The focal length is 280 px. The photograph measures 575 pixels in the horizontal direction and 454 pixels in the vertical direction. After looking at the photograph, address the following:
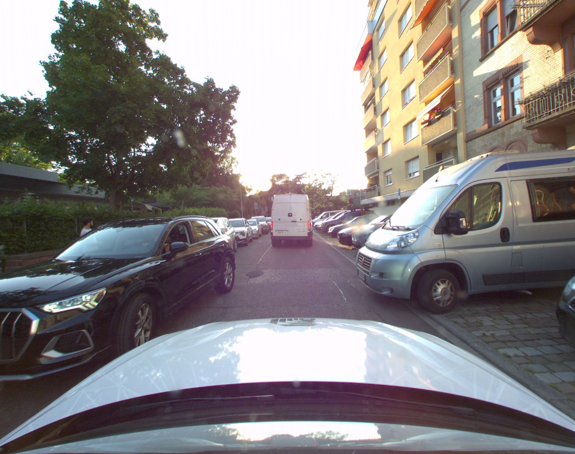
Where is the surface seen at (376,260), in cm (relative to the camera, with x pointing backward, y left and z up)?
(-466, -147, -54)

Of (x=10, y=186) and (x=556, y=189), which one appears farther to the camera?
(x=10, y=186)

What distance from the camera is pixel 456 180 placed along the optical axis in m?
4.47

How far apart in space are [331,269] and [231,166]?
204 ft

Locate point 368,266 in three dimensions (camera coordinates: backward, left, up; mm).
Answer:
(-4965, -1429, -682)

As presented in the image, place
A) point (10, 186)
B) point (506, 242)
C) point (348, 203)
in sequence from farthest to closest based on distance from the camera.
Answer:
point (348, 203), point (10, 186), point (506, 242)

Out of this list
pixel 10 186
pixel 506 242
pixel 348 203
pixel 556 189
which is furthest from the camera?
pixel 348 203

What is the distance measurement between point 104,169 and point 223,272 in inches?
457

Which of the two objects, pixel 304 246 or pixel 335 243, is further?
pixel 335 243

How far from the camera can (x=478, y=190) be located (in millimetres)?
4867

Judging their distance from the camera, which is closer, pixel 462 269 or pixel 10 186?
pixel 462 269

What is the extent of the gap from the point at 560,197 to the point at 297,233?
9432 mm

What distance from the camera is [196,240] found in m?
4.79

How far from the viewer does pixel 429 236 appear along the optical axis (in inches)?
172

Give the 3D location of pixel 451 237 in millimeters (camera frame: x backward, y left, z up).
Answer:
(-4319, -2537, -151)

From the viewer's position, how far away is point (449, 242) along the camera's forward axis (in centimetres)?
431

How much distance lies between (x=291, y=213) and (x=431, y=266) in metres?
8.75

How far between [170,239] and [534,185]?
591 cm

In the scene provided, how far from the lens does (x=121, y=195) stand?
1544 cm

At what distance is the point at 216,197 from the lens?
3719 centimetres

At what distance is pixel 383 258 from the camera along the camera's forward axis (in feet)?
15.0

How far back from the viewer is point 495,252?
4273 millimetres

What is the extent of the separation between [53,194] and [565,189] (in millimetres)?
22997
